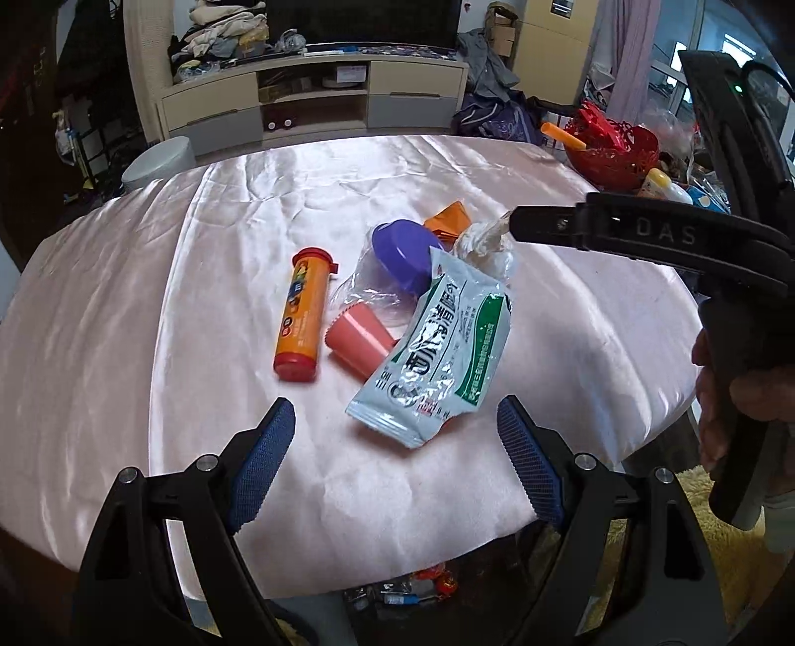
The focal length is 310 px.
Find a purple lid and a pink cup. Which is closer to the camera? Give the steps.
Purple lid: at (404, 255), depth ~ 21.3 cm
Pink cup: at (359, 339), depth ~ 18.1 cm
Compare the depths: 18.1 < 21.3
Answer: pink cup
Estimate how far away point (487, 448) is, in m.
0.174
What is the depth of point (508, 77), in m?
1.206
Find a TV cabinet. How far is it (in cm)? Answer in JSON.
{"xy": [313, 100], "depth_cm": 119.4}
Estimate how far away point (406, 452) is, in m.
0.170
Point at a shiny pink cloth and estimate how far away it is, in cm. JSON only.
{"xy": [149, 308], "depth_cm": 20.7}
